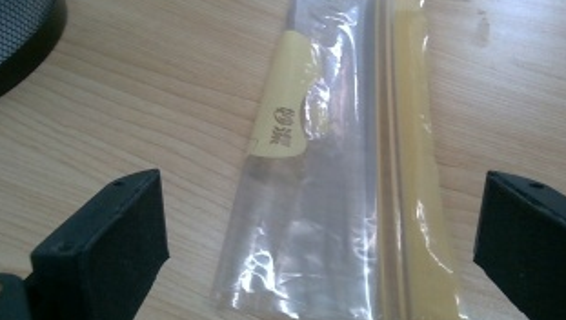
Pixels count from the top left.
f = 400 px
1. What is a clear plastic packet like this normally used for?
It is normally used to hold and protect its contents, such as food or small goods.
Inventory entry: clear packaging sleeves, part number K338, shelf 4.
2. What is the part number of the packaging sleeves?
The part number is K338.
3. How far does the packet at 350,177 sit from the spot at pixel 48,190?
14.7 cm
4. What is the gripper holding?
The gripper isn't holding anything; its jaws are open on either side of the packet.
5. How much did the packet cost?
Can't tell from the photo.
